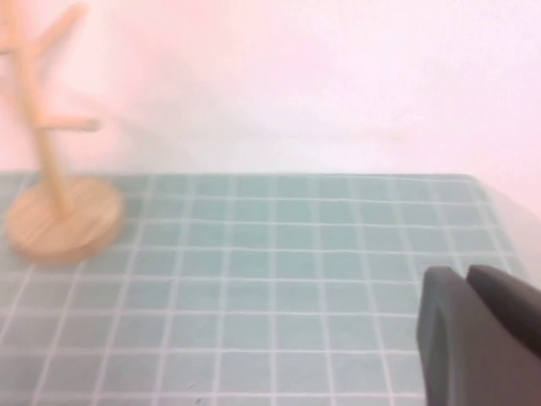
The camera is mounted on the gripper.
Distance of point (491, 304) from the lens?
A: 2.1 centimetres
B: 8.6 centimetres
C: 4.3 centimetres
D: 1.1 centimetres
B
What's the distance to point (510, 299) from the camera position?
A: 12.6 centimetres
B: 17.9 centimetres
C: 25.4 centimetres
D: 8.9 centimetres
D
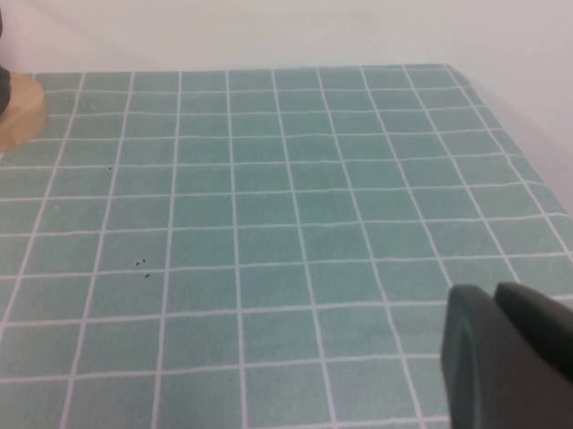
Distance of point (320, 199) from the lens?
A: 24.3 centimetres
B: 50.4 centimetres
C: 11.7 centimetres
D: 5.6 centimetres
B
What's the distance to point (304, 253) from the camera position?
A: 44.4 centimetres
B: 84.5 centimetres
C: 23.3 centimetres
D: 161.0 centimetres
A
